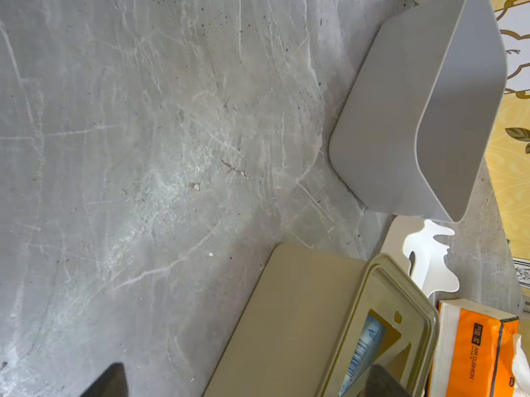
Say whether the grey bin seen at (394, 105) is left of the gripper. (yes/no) No
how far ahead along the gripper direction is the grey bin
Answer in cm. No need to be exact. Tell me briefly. 20cm in the pointing direction.
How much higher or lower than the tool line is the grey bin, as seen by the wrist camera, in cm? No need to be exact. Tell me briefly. Moving 4cm up aligns it.
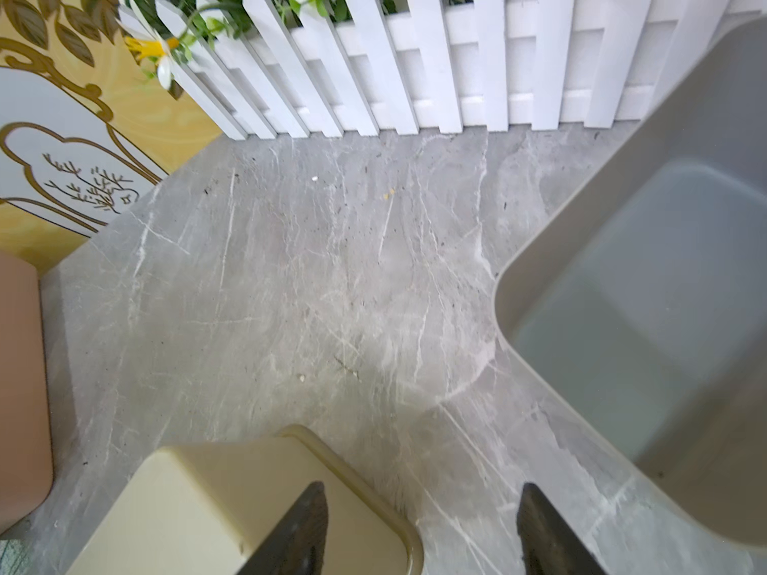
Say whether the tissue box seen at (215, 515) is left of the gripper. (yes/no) Yes
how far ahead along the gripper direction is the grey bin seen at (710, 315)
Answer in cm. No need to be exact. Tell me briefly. 12cm in the pointing direction.
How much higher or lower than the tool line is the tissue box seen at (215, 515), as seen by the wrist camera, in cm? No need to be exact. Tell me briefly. Moving 4cm down aligns it.
